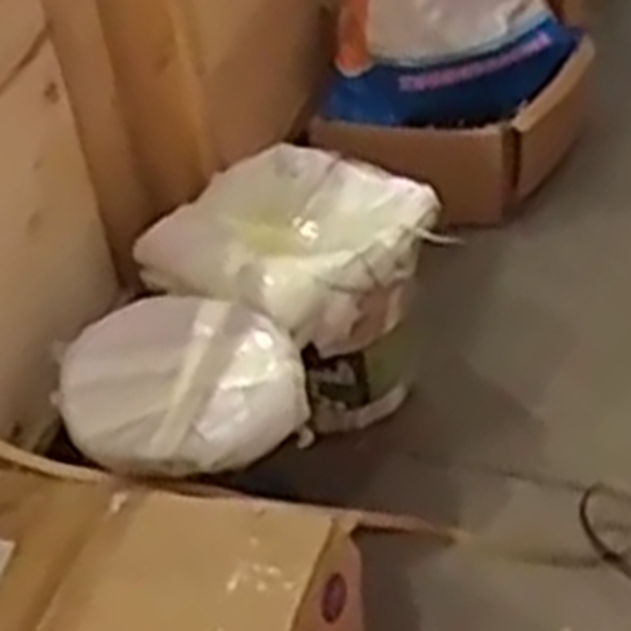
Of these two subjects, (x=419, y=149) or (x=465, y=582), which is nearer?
(x=465, y=582)

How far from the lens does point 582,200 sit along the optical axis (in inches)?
90.53

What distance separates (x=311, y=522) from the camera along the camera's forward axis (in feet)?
4.712

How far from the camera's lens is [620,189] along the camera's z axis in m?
2.312

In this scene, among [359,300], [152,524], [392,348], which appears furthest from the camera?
[392,348]

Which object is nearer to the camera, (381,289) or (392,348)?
(381,289)

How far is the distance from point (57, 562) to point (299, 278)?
47.5cm

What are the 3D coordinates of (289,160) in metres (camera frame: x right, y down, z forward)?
(-0.035, -0.213, 1.951)

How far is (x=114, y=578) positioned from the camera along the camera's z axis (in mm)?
1379

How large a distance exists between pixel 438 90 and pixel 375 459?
2.234 ft

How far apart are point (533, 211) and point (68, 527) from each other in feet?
3.610

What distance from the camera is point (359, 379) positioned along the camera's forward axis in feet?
6.173

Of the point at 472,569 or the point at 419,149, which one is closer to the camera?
the point at 472,569

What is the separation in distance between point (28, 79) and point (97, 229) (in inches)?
11.93

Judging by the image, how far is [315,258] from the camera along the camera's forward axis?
5.764 ft

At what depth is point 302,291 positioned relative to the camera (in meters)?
1.694

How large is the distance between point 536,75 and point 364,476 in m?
0.807

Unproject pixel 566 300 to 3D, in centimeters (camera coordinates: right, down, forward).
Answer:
(37.7, -2.2, 212.0)

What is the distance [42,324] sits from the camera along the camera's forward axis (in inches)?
74.61

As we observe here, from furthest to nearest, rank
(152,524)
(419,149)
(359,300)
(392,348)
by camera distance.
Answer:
(419,149) > (392,348) > (359,300) > (152,524)

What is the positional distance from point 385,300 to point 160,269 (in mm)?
284

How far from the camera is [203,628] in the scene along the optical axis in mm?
1341

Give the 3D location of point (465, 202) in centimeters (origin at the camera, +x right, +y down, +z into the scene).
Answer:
(23.9, -18.1, 224.9)
